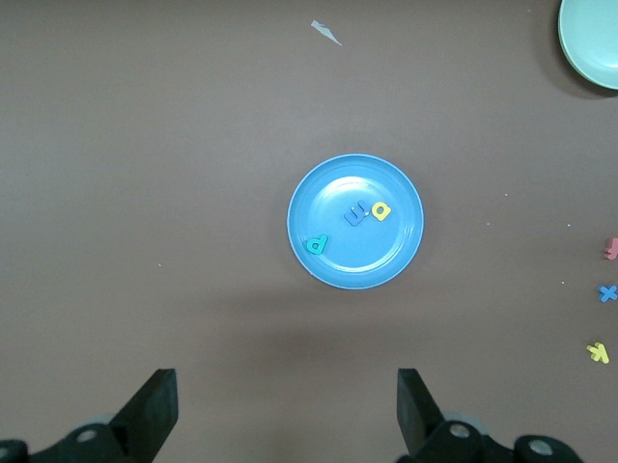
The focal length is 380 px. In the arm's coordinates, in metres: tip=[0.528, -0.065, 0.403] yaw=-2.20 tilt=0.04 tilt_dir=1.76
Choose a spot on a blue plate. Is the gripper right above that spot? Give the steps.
Blue plate: at (354, 212)
Going straight down, the gripper lands at: (313, 245)
Offset right in the image ≈ 0.062 m
Offset up in the image ≈ 0.049 m
Image right, in the arm's axes = (cos(yaw), sin(yaw)) = (cos(-2.20), sin(-2.20)) = (-0.589, -0.808)
Image up, in the arm's axes = (-sin(yaw), cos(yaw)) = (0.808, -0.589)
Move = offset right × image right + offset up × image up = 0.062 × (-0.589, -0.808) + 0.049 × (0.808, -0.589) = (0.003, -0.079) m
Goal = tip + move = (0.528, -0.065) + (0.003, -0.079) = (0.531, -0.144) m
Distance to move = √(0.003² + (-0.079)²) = 0.079 m
Lined up (within 0.02 m)? 0.079 ≥ 0.02, so no
